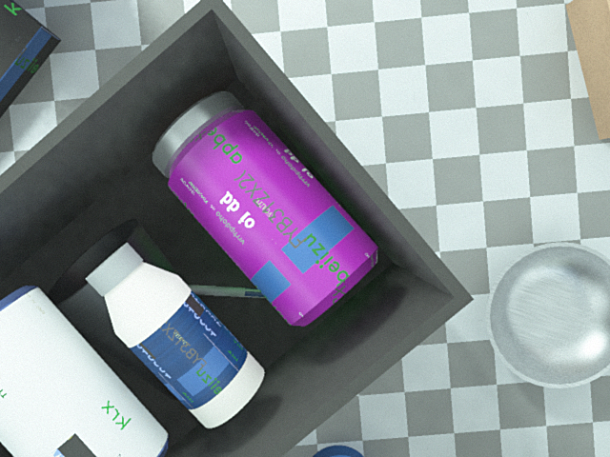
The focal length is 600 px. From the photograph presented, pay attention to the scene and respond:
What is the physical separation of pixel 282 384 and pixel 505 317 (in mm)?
189

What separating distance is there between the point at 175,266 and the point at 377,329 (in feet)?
0.612

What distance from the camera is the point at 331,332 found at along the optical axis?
41.9 cm

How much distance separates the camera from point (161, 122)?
404 mm

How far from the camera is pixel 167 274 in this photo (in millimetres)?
330

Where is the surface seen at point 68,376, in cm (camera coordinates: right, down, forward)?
(-12.3, 7.7, 30.5)

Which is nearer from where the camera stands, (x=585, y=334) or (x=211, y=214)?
(x=211, y=214)

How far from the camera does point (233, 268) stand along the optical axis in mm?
465

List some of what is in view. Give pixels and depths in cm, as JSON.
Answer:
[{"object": "bottle", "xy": [177, 337], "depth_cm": 31.6}, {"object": "jar", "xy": [263, 208], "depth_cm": 32.7}, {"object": "bowl", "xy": [560, 315], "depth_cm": 47.5}]

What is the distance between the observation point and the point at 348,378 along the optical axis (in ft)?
1.020

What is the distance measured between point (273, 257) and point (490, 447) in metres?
0.274

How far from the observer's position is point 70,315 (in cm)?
34.7

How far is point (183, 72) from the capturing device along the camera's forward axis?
1.133ft

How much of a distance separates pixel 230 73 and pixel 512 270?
0.256 m

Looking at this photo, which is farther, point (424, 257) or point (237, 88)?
point (237, 88)

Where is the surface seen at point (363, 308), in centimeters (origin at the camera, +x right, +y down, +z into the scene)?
(4.0, 5.5, 41.2)

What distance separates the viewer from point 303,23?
461mm
